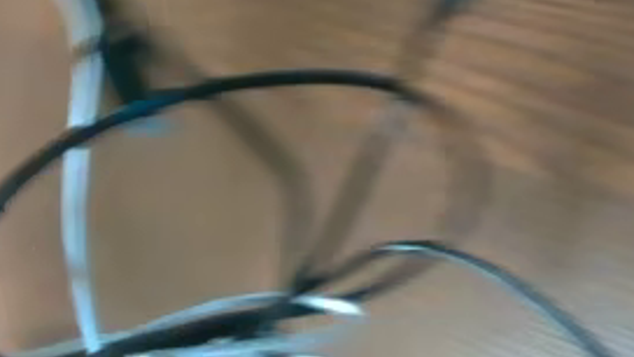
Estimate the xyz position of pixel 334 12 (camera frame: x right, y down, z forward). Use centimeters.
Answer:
(1.2, -10.1, 46.1)

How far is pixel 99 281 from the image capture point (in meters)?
0.566

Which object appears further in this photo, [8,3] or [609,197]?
[8,3]

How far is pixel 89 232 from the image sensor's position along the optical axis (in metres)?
0.583

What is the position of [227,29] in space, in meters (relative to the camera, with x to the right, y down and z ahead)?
(-0.058, -0.101, 0.520)

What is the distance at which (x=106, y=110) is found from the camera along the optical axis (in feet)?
1.949

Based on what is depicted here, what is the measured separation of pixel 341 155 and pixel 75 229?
249 millimetres

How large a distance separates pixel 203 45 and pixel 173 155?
0.078 m

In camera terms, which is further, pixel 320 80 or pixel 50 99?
pixel 50 99

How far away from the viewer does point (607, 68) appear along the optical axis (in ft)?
1.123

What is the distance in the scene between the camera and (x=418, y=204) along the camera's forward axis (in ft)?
1.317

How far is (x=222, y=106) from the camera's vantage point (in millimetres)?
511

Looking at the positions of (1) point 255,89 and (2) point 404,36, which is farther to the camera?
(1) point 255,89

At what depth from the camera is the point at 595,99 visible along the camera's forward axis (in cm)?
34.4

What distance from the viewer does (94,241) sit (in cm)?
57.7

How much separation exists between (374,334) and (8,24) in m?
0.475

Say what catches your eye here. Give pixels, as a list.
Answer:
- white cable [78, 208]

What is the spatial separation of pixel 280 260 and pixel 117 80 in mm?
217
